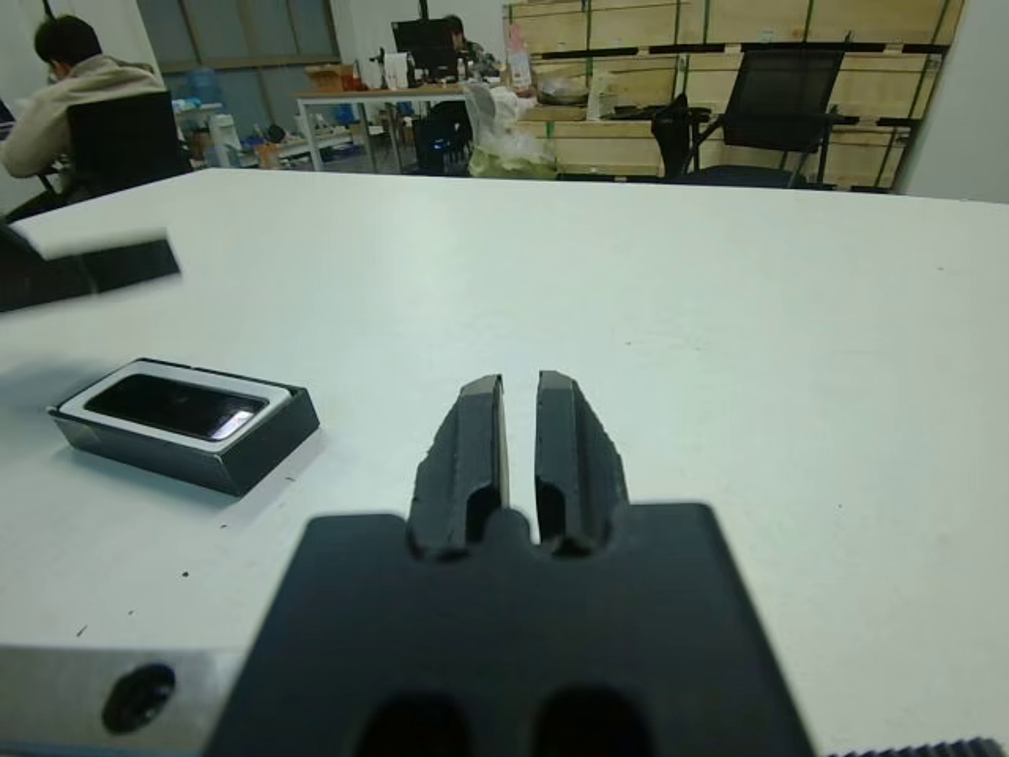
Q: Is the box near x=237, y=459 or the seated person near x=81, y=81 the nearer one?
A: The box
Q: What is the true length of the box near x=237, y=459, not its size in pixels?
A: 4.4 inches
